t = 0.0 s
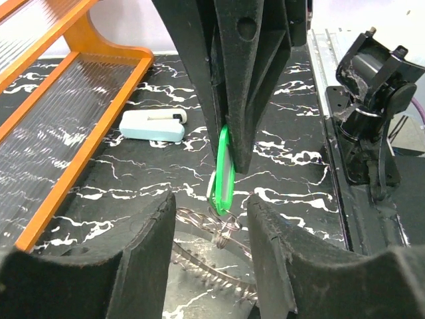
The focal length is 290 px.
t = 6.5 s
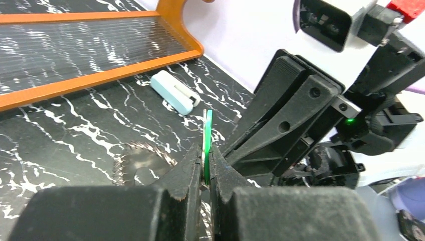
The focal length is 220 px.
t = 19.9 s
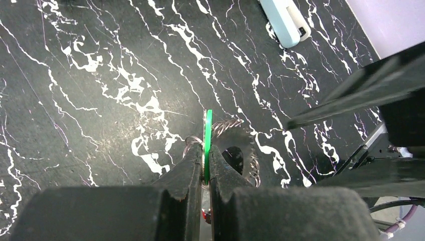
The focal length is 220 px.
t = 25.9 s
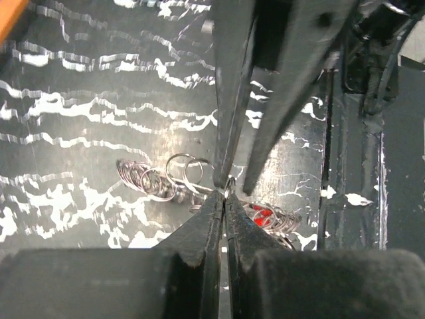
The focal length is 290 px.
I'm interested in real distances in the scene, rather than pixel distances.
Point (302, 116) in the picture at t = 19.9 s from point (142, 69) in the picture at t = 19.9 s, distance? about 8 inches
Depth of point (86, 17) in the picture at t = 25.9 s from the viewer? about 14 inches
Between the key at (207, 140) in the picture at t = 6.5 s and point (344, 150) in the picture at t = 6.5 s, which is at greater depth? point (344, 150) in the picture at t = 6.5 s
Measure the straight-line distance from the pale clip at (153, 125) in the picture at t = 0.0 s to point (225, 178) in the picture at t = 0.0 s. about 13 inches
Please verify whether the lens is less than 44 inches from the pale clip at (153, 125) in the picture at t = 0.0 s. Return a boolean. true
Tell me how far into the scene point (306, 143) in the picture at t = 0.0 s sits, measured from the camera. about 17 inches
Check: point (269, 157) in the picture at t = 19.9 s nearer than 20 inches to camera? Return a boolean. true
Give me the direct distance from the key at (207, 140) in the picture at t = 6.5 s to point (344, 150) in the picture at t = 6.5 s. about 13 inches
